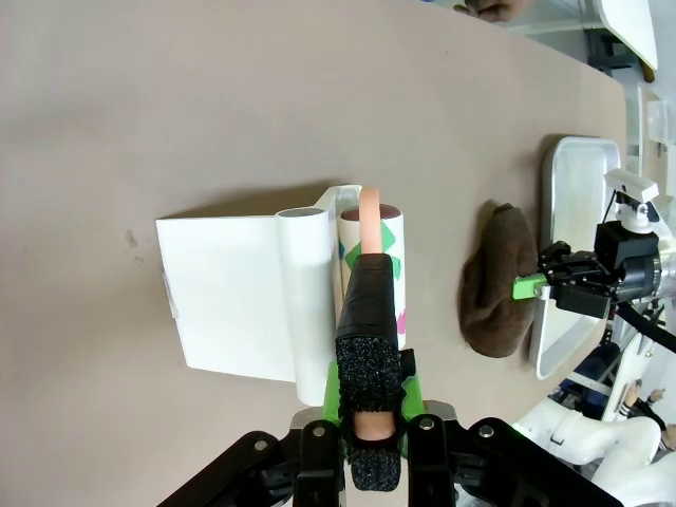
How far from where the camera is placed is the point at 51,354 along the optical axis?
0.19 metres

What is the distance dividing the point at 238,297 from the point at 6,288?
0.15 meters

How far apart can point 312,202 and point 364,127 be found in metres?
0.07

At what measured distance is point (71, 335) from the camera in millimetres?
200

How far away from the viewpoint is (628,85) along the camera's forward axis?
96.05 inches

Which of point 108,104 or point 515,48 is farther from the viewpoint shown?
point 515,48

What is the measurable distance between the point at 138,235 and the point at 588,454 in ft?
3.01

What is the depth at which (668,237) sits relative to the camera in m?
0.32

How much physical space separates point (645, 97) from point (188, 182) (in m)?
1.94

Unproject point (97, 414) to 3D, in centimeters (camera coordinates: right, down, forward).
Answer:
(-16.9, 10.9, 21.7)

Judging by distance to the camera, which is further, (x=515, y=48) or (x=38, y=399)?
(x=515, y=48)

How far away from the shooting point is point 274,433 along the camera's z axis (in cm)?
30.2

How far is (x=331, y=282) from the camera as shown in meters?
0.19

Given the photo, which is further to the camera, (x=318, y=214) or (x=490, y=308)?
(x=490, y=308)

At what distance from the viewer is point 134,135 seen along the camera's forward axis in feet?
0.65

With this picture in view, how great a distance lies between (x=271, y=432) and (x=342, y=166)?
22.6 centimetres

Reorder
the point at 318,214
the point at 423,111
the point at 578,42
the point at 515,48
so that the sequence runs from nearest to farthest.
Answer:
the point at 318,214, the point at 423,111, the point at 515,48, the point at 578,42

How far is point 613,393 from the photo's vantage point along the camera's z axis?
1620 mm

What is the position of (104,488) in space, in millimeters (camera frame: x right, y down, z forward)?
(-186, 182, 225)

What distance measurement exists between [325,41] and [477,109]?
18.0cm

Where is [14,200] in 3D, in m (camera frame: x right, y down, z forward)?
(-0.189, -0.035, 0.165)

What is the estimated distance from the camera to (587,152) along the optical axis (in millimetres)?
510

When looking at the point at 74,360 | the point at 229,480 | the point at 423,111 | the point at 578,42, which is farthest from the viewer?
the point at 578,42
